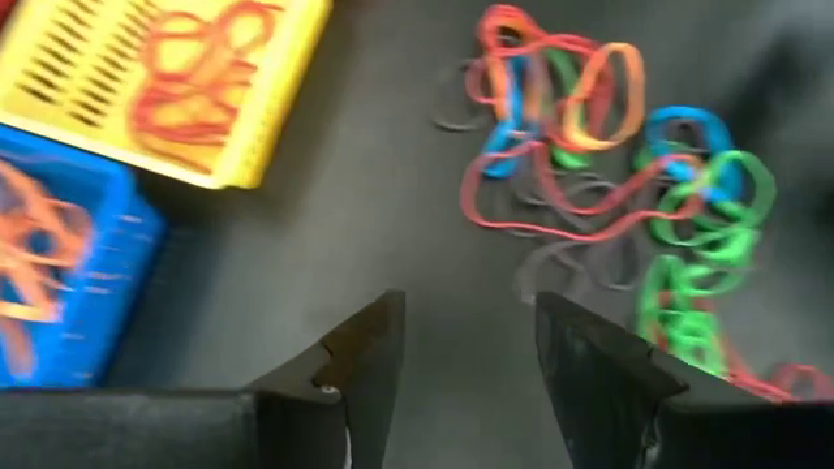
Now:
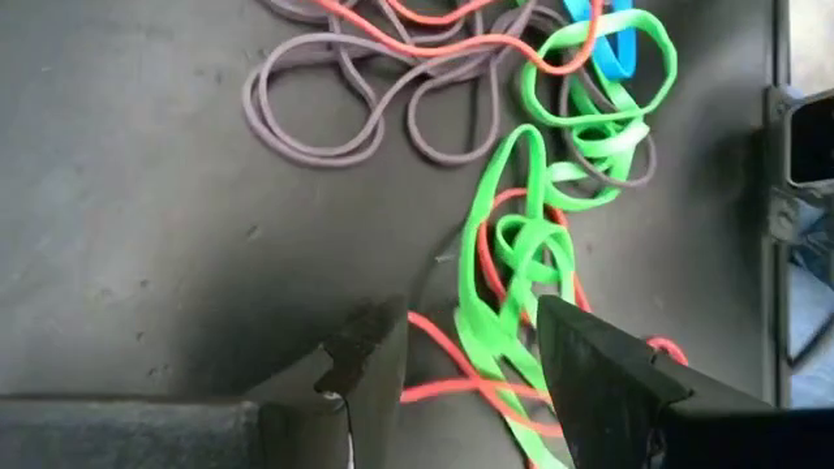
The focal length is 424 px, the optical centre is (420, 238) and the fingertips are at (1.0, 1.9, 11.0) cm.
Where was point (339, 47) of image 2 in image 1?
[553, 250]
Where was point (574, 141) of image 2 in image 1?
[701, 254]
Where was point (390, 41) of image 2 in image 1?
[577, 237]
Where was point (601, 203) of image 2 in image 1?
[729, 289]
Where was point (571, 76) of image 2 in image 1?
[691, 213]
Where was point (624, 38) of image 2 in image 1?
[726, 171]
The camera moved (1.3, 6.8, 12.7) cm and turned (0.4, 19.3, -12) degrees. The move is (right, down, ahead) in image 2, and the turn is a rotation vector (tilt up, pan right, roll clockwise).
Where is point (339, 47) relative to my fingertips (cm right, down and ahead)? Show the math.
In image 1: (553, 250)
Lens distortion: small
Corrected for the turn = (553, 250) rotated by (-0.4, -19.3, 12) degrees = (402, 264)
Parallax in y = 264 − 47 = 217 px
Pixels from centre = 264 − 238 = 26 px
Depth = (focal length × move down − pixels from centre × move ahead) / parallax = (424 × 6.8 − 26 × 12.7) / 217 = (2883.2 − 330.2) / 217 = 2553 / 217 = 11.8 cm
Right of the camera = (x − centre x) × depth / focal length = (339 − 420) × 11.8 / 424 = -2.3 cm
Down from the camera = (y − centre y) × depth / focal length = (47 − 238) × 11.8 / 424 = -5.3 cm
Offset = (right, down, depth) − fingertips = (-2.3, -5.3, 11.8) − (1.0, 1.9, 11.0) = (-3.3, -7.2, 0.8) cm
Would closing now pinch that exact spot? no
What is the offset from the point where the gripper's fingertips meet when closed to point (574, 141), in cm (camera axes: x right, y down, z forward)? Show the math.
In image 1: (701, 254)
Lens distortion: small
Corrected for the turn = (701, 254) rotated by (-0.4, -19.3, 12) degrees = (521, 291)
Parallax in y = 291 − 141 = 150 px
Pixels from centre = 291 − 238 = 53 px
Depth = (focal length × move down − pixels from centre × move ahead) / parallax = (424 × 6.8 − 53 × 12.7) / 150 = (2883.2 − 673.1) / 150 = 2210.1 / 150 = 14.7 cm
Right of the camera = (x − centre x) × depth / focal length = (574 − 420) × 14.7 / 424 = 5.3 cm
Down from the camera = (y − centre y) × depth / focal length = (141 − 238) × 14.7 / 424 = -3.4 cm
Offset = (right, down, depth) − fingertips = (5.3, -3.4, 14.7) − (1.0, 1.9, 11.0) = (4.3, -5.3, 3.7) cm
Would closing now pinch that exact spot? no
